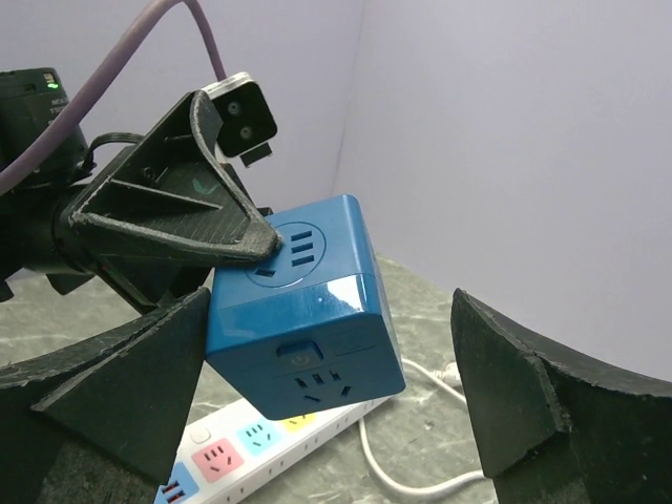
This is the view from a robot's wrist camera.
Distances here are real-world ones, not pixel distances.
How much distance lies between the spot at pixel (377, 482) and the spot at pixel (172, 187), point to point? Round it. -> 35 cm
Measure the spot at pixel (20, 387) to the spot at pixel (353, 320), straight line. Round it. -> 8 cm
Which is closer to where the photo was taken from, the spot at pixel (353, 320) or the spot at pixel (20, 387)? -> the spot at pixel (20, 387)
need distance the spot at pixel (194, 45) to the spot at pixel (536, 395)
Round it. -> 73 cm
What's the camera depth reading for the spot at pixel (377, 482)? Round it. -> 40 cm
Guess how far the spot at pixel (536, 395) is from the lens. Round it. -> 8 cm
